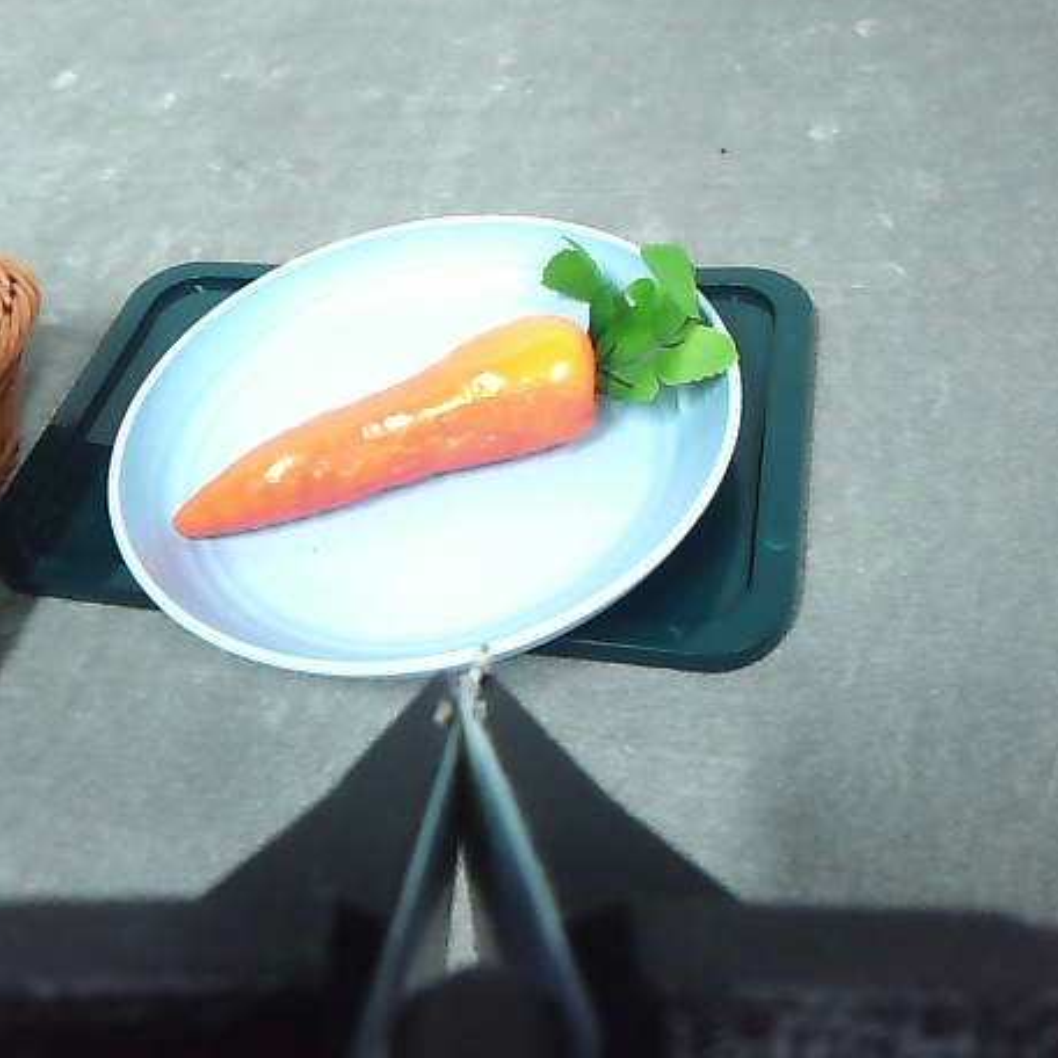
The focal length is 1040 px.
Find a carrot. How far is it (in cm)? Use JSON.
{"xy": [395, 428], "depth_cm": 31.5}
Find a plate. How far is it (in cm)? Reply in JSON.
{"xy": [395, 585], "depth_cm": 31.2}
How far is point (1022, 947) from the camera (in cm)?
5.5
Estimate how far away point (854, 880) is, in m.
0.245
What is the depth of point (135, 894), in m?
0.275
